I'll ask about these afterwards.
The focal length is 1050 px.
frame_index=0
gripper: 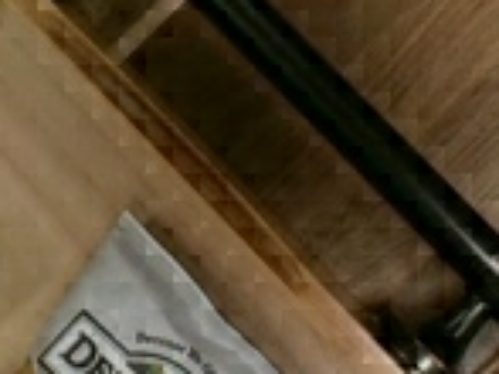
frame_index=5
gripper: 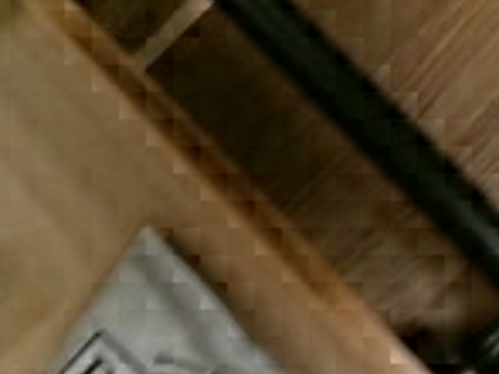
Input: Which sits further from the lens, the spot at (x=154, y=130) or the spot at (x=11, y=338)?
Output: The spot at (x=11, y=338)
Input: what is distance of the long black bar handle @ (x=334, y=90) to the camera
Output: 37.5cm
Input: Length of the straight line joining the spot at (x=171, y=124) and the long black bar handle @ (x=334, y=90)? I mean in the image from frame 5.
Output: 6.0cm
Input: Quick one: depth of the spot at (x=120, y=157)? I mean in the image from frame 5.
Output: 44.1cm
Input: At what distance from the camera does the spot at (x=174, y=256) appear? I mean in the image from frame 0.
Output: 44.5cm
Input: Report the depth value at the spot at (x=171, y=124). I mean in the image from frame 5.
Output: 36.1cm
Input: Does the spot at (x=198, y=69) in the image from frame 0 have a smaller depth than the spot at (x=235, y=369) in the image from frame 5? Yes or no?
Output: No
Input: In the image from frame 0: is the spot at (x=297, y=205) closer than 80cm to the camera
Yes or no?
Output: Yes
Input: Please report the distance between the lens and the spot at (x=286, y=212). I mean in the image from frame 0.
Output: 45.7cm
